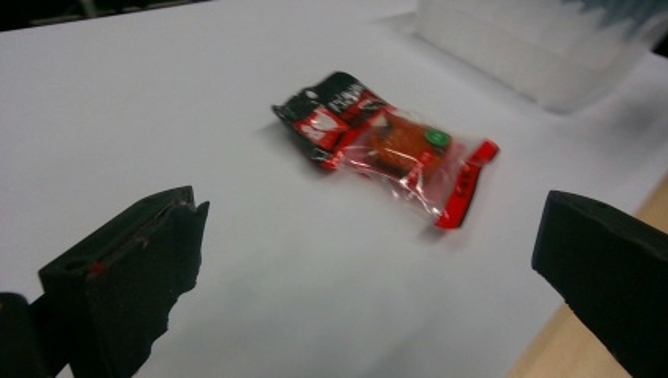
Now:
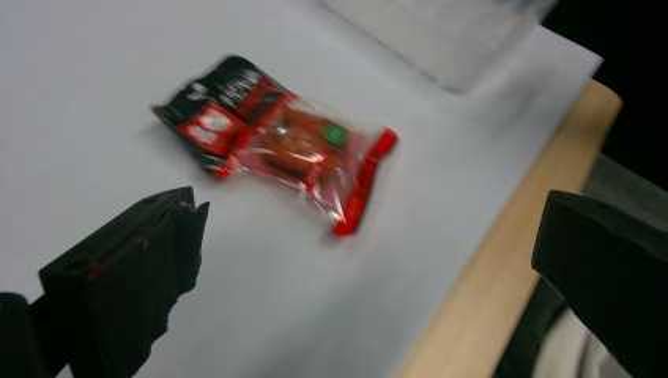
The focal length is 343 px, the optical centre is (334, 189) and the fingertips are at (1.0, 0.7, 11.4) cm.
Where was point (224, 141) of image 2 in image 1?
[331, 138]
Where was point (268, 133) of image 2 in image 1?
[372, 133]
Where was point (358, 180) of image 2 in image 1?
[459, 182]
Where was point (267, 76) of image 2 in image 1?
[369, 89]
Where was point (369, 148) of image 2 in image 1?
[470, 155]
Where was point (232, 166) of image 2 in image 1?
[338, 160]
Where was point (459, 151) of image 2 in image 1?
[566, 167]
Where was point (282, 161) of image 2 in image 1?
[386, 158]
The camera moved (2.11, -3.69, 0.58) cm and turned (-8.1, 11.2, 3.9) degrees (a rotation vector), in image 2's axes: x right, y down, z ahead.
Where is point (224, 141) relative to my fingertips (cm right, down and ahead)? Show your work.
Match in image 1: (331, 138)
Lens distortion: small
Without the rotation = (331, 138) rotated by (8.1, -11.2, -3.9) degrees = (256, 88)
Shift in y = 88 - 141 = -53 px
Pixels from centre = 88 - 189 = -101 px
Depth = (focal length × move down - pixels from centre × move ahead) / shift = (343 × (-3.69) - (-101) × 0.58) / (-53) = (-1265.67 - (-58.58)) / (-53) = -1207.09 / (-53) = 22.8 cm
Right of the camera = (x - centre x) × depth / focal length = (224 - 334) × 22.8 / 343 = -7.3 cm
Down from the camera = (y - centre y) × depth / focal length = (141 - 189) × 22.8 / 343 = -3.2 cm
From the fingertips = (right, down, depth) - fingertips = (-7.3, -3.2, 22.8) - (1.0, 0.7, 11.4) = (-8.3, -3.9, 11.4) cm
Between the fingers? no
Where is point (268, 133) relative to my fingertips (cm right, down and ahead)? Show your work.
Match in image 1: (372, 133)
Lens distortion: small
Without the rotation = (372, 133) rotated by (8.1, -11.2, -3.9) degrees = (299, 81)
Shift in y = 81 - 133 = -52 px
Pixels from centre = 81 - 189 = -108 px
Depth = (focal length × move down - pixels from centre × move ahead) / shift = (343 × (-3.69) - (-108) × 0.58) / (-52) = (-1265.67 - (-62.64)) / (-52) = -1203.03 / (-52) = 23.1 cm
Right of the camera = (x - centre x) × depth / focal length = (268 - 334) × 23.1 / 343 = -4.4 cm
Down from the camera = (y - centre y) × depth / focal length = (133 - 189) × 23.1 / 343 = -3.8 cm
From the fingertips = (right, down, depth) - fingertips = (-4.4, -3.8, 23.1) - (1.0, 0.7, 11.4) = (-5.4, -4.5, 11.7) cm
Between the fingers? no
